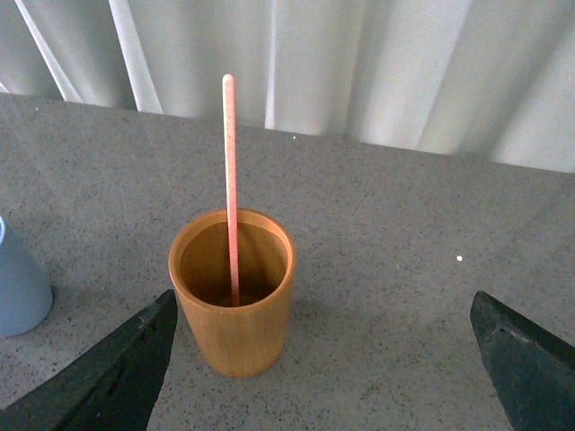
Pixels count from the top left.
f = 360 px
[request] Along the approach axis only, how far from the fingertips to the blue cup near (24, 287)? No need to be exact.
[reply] Approx. 15 cm
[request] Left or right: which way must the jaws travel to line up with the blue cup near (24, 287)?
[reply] Left
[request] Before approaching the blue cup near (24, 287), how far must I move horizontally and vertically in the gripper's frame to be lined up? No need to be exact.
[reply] Left: 23 cm, then down: 13 cm
